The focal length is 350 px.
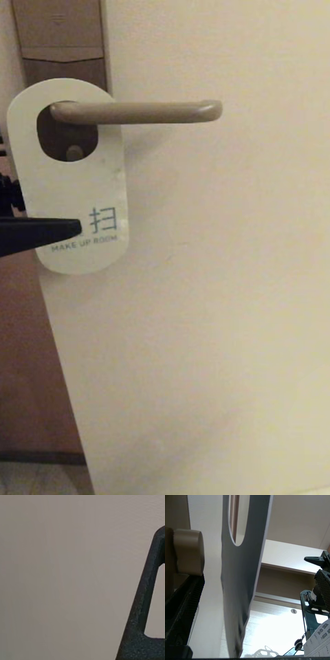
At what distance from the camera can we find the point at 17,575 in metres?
0.49

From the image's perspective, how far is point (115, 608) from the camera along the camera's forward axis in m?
0.56

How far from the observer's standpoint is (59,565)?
0.48 metres

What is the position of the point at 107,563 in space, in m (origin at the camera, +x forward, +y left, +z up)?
(0.476, -0.034, 0.020)

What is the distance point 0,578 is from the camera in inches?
19.60

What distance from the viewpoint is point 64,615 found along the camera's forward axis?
56.8 cm

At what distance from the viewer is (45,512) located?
1.354 ft

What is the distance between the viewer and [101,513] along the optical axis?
0.41m

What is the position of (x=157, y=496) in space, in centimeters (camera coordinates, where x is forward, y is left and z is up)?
(39.1, -8.6, 9.4)

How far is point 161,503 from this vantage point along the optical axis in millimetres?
399

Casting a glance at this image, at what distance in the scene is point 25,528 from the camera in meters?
0.43

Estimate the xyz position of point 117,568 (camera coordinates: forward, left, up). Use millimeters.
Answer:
(484, -49, 14)

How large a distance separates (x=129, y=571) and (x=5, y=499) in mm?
188
